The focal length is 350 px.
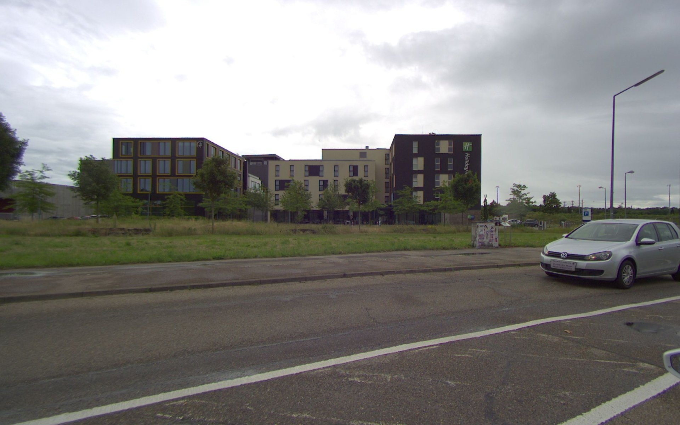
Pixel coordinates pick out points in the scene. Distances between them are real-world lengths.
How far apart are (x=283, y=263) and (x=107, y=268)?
12.8 ft

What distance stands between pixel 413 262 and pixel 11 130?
24286 mm

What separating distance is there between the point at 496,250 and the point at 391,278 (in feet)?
22.3

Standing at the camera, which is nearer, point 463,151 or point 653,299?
point 653,299

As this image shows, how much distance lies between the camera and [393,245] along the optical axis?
1368 centimetres

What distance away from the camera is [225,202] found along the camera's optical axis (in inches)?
1758

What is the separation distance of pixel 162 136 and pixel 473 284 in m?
72.1

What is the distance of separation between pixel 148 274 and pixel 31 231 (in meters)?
18.4

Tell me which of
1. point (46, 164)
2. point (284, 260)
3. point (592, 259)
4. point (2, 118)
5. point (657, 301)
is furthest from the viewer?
point (46, 164)

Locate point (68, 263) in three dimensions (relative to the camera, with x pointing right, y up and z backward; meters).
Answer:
(-6.77, -1.16, -8.61)

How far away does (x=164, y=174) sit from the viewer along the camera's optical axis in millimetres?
66745

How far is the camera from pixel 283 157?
7535cm

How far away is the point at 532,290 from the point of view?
6676 millimetres

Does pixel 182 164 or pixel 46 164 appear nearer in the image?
pixel 46 164

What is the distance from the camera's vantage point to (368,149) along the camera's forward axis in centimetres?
7746

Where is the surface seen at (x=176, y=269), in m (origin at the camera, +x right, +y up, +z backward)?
(-3.71, -1.17, -7.77)

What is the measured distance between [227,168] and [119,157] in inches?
2195

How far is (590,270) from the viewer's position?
816cm

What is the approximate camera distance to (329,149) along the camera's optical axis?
77.9 meters

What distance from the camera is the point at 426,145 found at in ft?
210

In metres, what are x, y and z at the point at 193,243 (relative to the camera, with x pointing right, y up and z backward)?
(-5.80, -1.07, -13.60)

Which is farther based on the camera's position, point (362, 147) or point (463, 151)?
point (362, 147)

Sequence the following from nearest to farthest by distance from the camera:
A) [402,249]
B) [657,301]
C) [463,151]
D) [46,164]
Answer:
[657,301] < [402,249] < [46,164] < [463,151]
